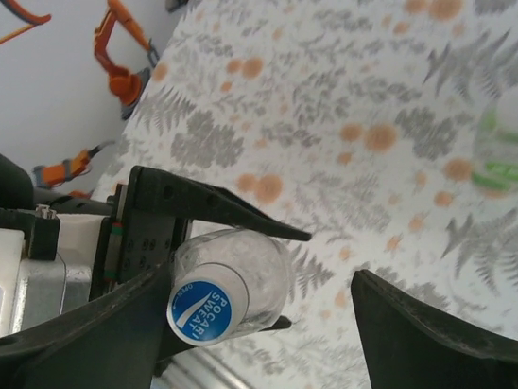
Q1. How far is the bottle cap at (x=208, y=305) from my fingertips? Use m. Leave out the unit.
A1. 0.024

